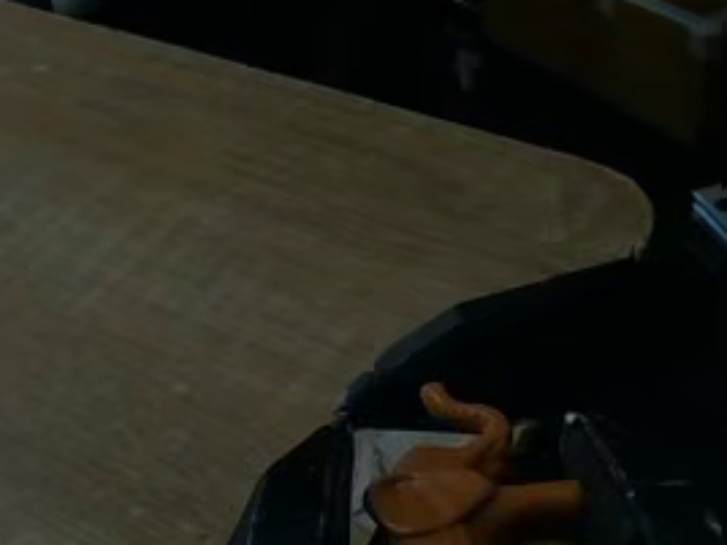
Between the surface at (294, 418) and the surface at (272, 188), the nearer to the camera turns out to be the surface at (294, 418).
The depth of the surface at (204, 250) is 34.0 centimeters.
Weighing the surface at (52, 329) against the surface at (389, 120) for camera distance, the nearer is the surface at (52, 329).
The surface at (370, 115) lies at roughly 38.7 centimeters from the camera.
